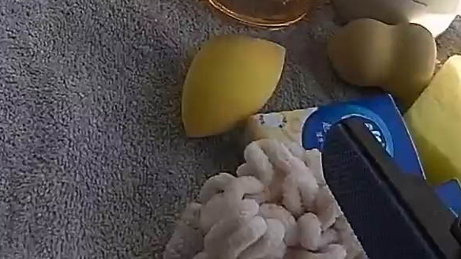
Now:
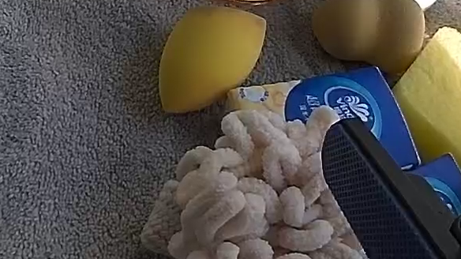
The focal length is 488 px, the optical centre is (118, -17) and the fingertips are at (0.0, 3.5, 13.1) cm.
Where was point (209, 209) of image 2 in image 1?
[232, 234]
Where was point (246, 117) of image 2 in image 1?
[268, 146]
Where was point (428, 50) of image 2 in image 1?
[439, 77]
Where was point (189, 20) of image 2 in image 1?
[211, 46]
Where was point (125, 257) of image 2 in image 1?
out of view
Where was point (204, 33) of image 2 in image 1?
[225, 60]
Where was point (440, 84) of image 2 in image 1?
[449, 111]
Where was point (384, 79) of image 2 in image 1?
[395, 106]
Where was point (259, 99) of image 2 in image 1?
[278, 125]
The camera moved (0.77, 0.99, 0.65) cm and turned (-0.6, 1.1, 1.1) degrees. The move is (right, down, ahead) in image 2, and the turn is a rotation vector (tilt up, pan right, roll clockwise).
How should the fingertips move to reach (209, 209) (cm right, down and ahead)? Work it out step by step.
Match in image 1: (232, 234)
Lens distortion: too large to triangulate
Estimated depth: about 12.6 cm
Right of the camera: about 2.6 cm
Down from the camera: about 6.4 cm
From the fingertips = (right, down, depth) - fingertips = (2.6, 6.4, 12.6) - (0.0, 3.5, 13.1) = (2.6, 2.9, -0.5) cm
Between the fingers? no
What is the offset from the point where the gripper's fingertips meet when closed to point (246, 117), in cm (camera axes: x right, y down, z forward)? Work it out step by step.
Match in image 1: (268, 146)
Lens distortion: too large to triangulate
Estimated depth: about 14.8 cm
Right of the camera: about 4.1 cm
Down from the camera: about 4.3 cm
From the fingertips = (right, down, depth) - fingertips = (4.1, 4.3, 14.8) - (0.0, 3.5, 13.1) = (4.1, 0.8, 1.7) cm
Between the fingers? maybe
